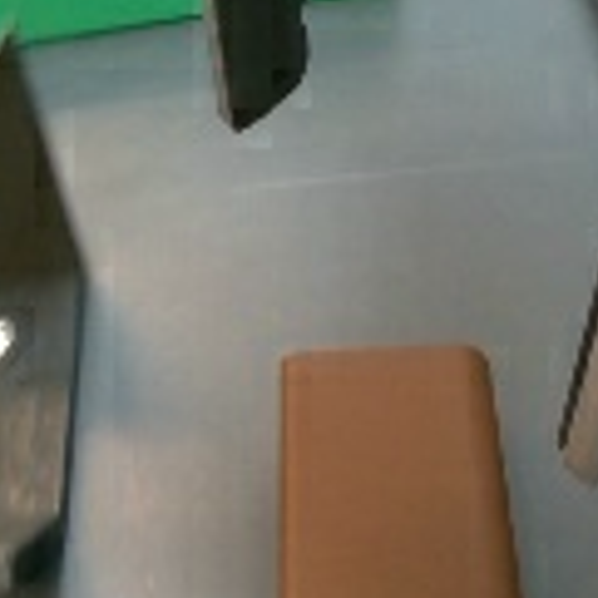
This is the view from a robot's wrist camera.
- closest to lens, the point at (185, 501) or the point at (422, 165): The point at (185, 501)
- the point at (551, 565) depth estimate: 21.1 centimeters
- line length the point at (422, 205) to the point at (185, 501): 12.0 centimeters
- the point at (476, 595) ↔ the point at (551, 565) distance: 3.9 centimeters
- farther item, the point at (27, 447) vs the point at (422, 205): The point at (422, 205)
